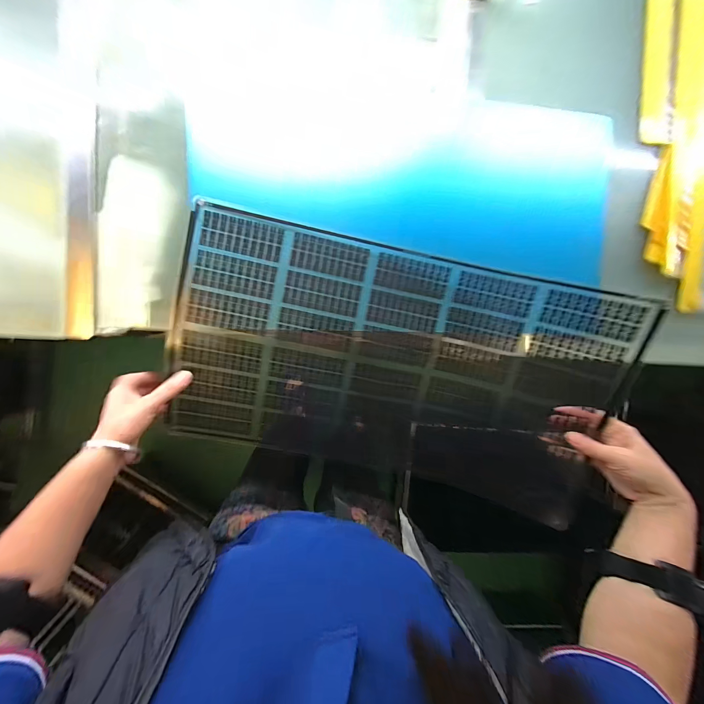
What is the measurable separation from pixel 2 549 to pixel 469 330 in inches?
21.56

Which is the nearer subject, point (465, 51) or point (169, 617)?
point (169, 617)

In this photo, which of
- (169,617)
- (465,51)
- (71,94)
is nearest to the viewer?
(169,617)

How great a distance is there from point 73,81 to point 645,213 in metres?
0.827

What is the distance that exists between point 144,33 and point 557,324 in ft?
2.132

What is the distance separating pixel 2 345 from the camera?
2.844 feet

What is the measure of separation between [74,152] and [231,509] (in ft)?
1.819

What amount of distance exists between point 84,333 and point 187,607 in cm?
36.4

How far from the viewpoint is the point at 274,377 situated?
43.2 cm

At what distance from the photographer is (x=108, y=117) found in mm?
376

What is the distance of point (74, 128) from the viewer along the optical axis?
0.369 m

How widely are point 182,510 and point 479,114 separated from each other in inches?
49.26

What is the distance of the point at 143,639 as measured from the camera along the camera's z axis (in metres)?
0.169

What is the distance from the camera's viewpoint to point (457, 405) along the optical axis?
469 millimetres

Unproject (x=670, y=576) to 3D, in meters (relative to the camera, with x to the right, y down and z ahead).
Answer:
(0.322, 0.227, 0.305)

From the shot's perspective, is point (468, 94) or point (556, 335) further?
point (468, 94)

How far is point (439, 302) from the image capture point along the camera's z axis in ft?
1.424

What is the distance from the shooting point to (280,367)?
42.7 centimetres

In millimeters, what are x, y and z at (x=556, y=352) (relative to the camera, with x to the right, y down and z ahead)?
(281, 1, 415)

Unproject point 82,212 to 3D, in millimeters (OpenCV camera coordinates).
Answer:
(-339, -175, 380)

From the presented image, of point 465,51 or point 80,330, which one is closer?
point 80,330

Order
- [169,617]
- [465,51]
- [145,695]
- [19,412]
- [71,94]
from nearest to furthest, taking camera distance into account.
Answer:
[145,695] → [169,617] → [71,94] → [465,51] → [19,412]

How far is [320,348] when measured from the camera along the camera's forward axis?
425 millimetres
